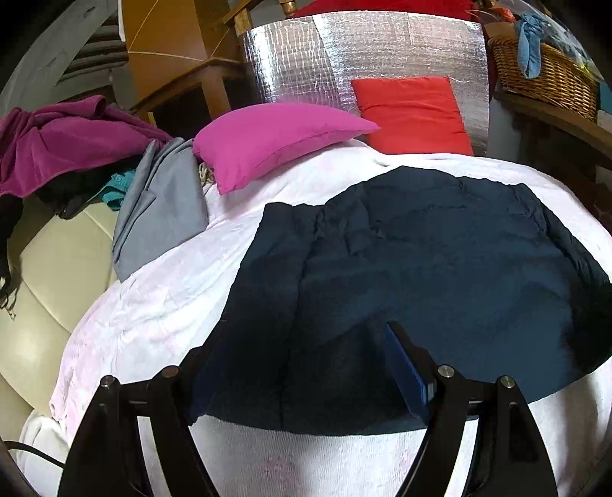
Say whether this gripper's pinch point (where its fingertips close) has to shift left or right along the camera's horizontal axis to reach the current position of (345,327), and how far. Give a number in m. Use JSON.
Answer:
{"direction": "right", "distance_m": 0.032}

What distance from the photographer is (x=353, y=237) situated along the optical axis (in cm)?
25.5

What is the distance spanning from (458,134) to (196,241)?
86.1 cm

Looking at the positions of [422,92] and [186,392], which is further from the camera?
[422,92]

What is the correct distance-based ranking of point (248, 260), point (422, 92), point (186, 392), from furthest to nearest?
point (422, 92) > point (248, 260) > point (186, 392)

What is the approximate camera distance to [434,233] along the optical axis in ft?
0.744

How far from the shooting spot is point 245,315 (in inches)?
8.12

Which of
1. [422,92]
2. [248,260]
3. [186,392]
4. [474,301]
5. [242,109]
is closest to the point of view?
[186,392]

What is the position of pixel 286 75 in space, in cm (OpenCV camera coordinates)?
(-7.8, -73.0, 71.5)

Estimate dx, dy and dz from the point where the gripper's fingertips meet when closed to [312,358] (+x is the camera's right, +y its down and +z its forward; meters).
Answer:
(0.005, 0.040, 0.035)

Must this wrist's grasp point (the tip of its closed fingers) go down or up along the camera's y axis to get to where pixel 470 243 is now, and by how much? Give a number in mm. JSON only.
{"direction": "up", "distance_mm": 53}

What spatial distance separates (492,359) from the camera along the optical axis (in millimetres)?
122

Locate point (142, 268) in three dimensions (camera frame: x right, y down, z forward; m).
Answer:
(-0.366, 0.019, 0.430)

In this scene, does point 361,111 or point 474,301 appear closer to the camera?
point 474,301

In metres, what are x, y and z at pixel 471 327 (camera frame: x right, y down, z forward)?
(0.132, 0.054, 0.147)

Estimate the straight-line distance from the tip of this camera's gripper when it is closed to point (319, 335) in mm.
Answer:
56

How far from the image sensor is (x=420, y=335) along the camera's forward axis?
0.157 meters

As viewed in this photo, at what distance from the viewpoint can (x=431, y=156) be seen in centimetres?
56.4

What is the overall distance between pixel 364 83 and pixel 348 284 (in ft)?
2.773

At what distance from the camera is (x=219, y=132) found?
0.441 metres

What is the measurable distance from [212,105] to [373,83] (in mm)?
601

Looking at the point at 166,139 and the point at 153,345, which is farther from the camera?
the point at 166,139

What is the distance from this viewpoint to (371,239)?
0.246m

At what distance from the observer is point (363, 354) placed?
0.157m

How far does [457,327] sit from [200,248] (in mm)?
444

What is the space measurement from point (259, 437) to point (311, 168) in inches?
20.28

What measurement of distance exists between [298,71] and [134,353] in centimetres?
100.9
